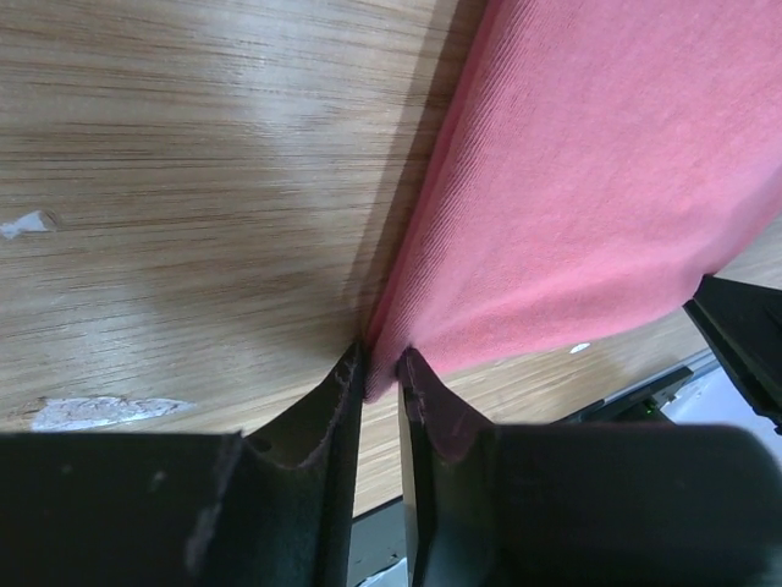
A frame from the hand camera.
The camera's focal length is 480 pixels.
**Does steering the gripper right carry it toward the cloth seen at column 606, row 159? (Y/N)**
Y

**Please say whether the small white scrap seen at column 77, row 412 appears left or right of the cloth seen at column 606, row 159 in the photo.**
Left

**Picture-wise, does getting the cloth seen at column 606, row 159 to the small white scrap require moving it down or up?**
Down

